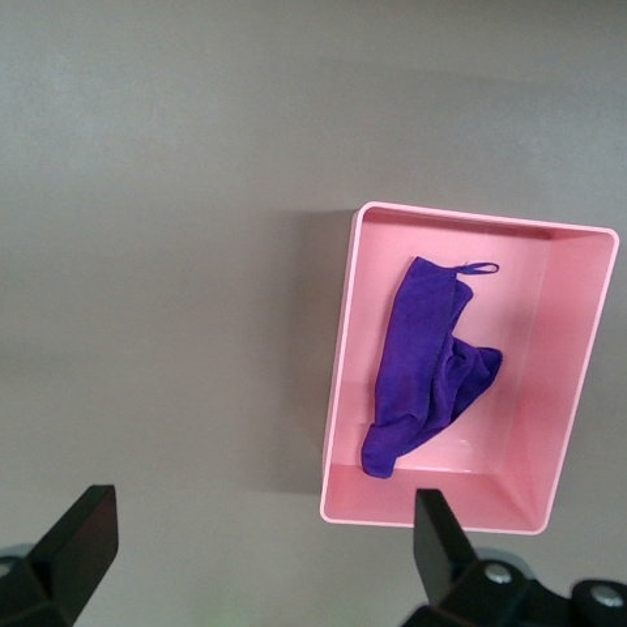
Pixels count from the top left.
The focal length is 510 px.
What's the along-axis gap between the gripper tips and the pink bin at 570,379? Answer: Approximately 33.0 centimeters
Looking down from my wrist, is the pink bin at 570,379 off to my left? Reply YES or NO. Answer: NO
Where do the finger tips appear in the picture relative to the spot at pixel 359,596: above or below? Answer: Above
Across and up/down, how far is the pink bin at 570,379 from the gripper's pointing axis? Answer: Right by 27.7 centimeters and down by 4.2 centimeters
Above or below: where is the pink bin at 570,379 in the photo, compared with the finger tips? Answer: Above
